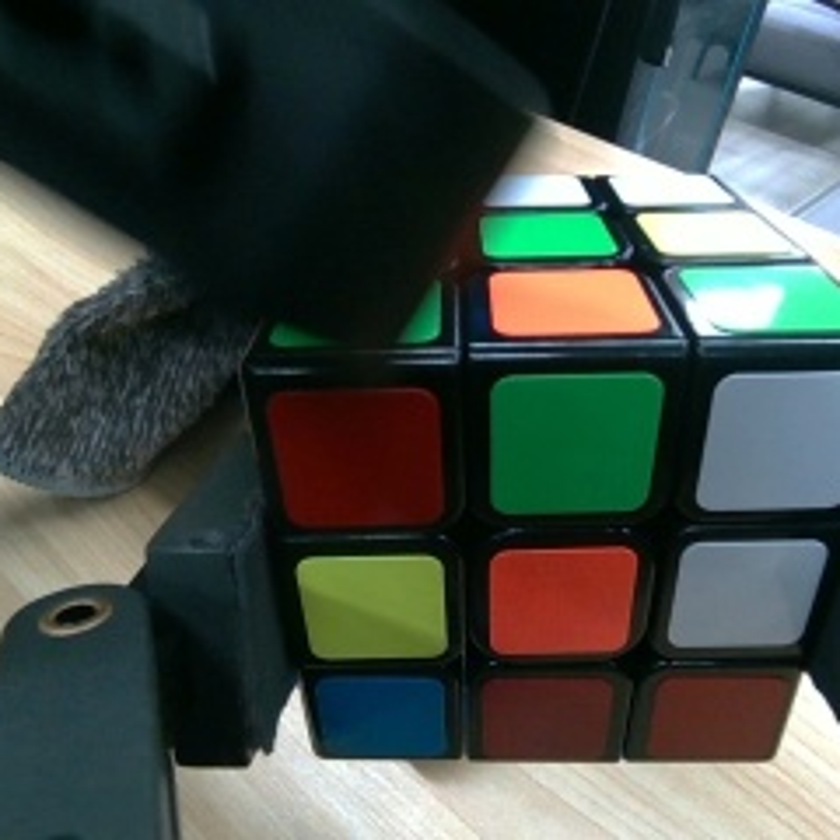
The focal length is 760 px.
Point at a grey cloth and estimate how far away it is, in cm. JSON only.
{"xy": [110, 383], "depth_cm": 21.9}
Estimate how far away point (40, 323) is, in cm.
30.8
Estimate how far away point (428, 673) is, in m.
0.09
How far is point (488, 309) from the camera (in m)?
0.07
